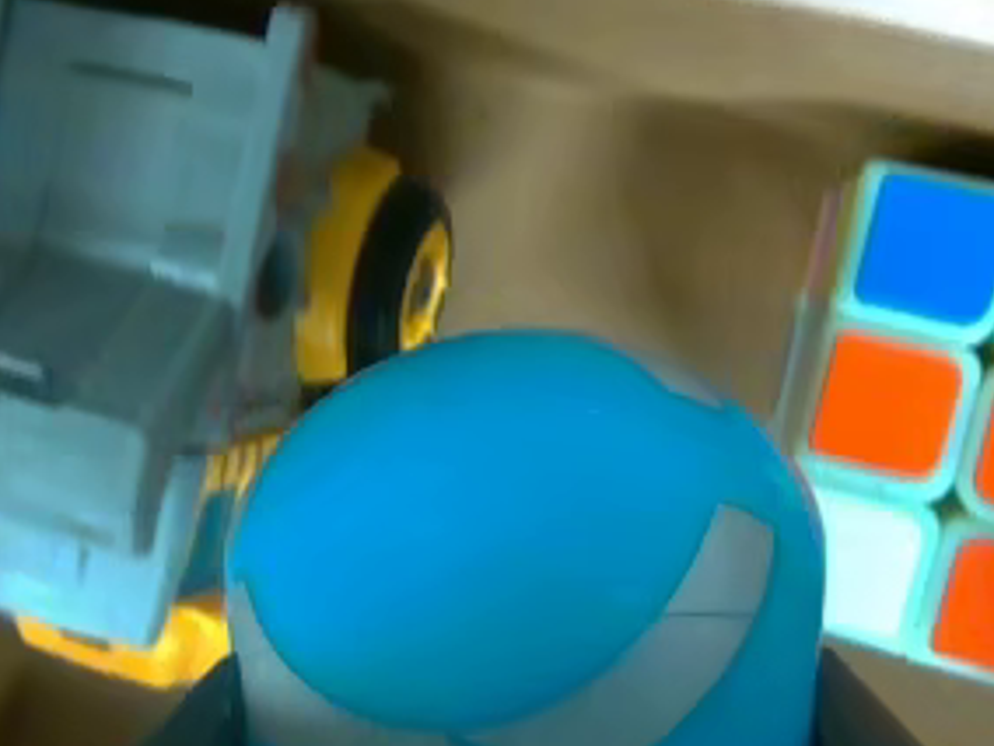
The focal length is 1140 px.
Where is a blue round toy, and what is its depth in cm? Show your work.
Location: (526, 565)
Opposite edges: (232, 632), (817, 632)
Apparent span = 817 - 232 = 585 px
Actual span ≈ 4.1 cm
Depth = focal length × actual span / apparent span = 1140 × 4.1 / 585 = 8.0 cm
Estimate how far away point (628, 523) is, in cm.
7.9
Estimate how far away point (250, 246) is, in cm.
14.3
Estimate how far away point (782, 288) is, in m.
0.192
